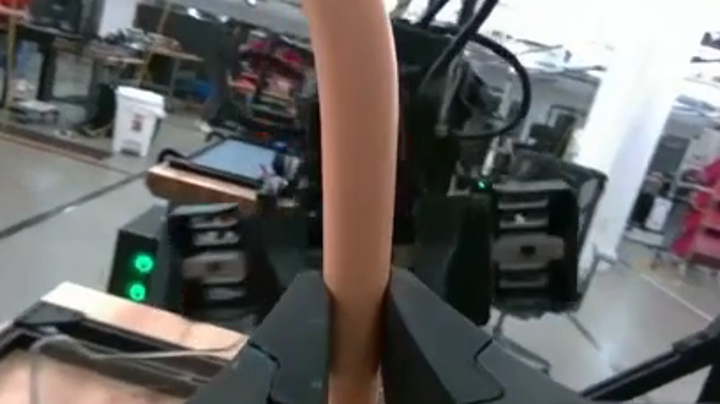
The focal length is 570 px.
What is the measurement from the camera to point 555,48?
5266 mm

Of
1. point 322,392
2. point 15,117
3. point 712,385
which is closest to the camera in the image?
point 322,392

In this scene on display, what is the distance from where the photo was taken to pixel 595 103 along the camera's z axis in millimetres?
5245

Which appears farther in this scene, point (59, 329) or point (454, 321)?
point (59, 329)

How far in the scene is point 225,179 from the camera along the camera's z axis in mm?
1762

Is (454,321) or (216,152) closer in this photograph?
(454,321)

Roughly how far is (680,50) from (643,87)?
1.321 ft

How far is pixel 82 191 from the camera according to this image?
12.917 ft

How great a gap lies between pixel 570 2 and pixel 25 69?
5034mm

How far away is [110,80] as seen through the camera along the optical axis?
5.27 meters

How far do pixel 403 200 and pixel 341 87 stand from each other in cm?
18.0

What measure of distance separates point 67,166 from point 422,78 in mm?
4778

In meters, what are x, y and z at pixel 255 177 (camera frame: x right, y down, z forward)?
(-0.340, -0.079, 1.811)

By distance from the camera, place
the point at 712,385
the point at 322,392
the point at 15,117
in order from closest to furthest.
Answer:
the point at 322,392
the point at 712,385
the point at 15,117

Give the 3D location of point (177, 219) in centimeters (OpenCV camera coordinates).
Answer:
(-8.6, 0.8, 26.2)

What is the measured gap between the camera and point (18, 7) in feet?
15.96

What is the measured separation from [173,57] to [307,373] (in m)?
5.67

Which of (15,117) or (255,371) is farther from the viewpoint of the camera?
(15,117)

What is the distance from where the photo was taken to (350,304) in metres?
0.10

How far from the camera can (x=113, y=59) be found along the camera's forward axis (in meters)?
5.22

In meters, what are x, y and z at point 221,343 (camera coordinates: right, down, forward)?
(-0.178, 0.180, 0.715)

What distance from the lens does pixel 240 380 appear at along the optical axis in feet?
0.21

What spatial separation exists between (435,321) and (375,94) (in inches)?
1.40
